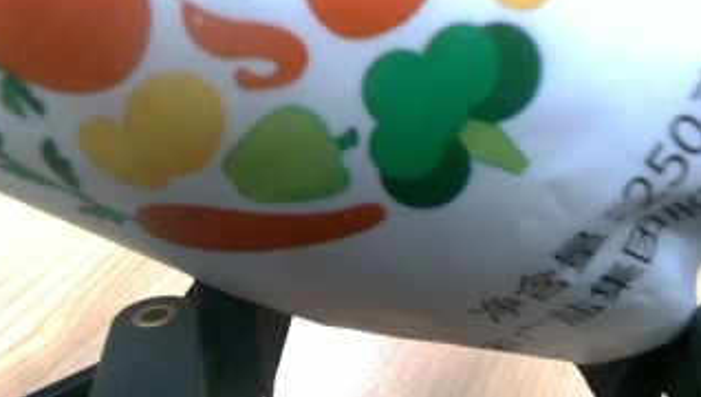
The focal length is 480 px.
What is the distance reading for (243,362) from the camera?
0.077 metres

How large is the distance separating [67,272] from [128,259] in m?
0.022

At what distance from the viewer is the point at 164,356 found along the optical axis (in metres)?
0.063

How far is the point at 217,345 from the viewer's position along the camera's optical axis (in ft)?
0.248

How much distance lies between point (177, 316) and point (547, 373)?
4.53 inches

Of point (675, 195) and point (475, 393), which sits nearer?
point (675, 195)

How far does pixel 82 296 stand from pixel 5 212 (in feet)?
0.232

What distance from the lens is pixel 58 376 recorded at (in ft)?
0.488

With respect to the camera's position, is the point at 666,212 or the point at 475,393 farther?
the point at 475,393

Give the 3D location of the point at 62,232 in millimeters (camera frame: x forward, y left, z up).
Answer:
(199, 117, -14)

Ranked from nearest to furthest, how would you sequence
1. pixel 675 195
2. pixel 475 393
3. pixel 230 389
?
pixel 675 195 < pixel 230 389 < pixel 475 393

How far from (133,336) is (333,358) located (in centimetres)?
9.0

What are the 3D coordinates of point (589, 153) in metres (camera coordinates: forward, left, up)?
(0.046, -0.023, 0.004)

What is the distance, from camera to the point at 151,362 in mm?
62

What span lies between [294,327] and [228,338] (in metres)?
0.086

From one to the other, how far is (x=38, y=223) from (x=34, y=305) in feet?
0.155

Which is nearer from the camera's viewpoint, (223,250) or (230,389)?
(223,250)

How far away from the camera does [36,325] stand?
164 mm

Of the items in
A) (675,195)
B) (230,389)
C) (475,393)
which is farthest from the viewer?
(475,393)

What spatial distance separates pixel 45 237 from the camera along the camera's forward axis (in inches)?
7.77

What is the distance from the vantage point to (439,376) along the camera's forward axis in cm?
14.3

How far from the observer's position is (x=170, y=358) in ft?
0.206

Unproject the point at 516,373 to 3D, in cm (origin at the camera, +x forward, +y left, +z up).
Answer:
(14.2, -5.0, -5.3)
